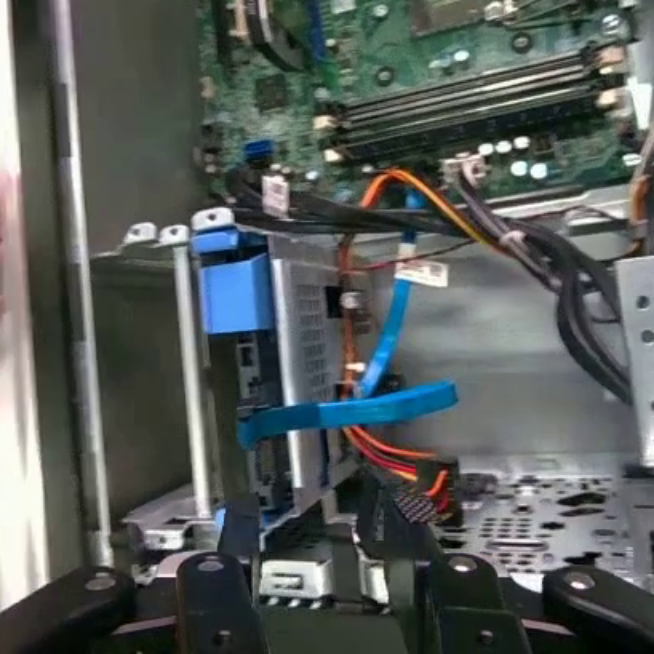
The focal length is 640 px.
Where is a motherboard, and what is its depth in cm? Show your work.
Pixel: (424, 29)
Edges: (200, 43), (626, 43)
Size in pixels = 626 − 200 = 426 px
Actual size ≈ 25.4 cm
Distance = focal length × actual size ÷ size in pixels = 640 × 25.4 ÷ 426 = 38.2 cm
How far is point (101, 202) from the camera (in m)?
0.282
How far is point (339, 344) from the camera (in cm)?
31.0
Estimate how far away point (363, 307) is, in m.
0.334
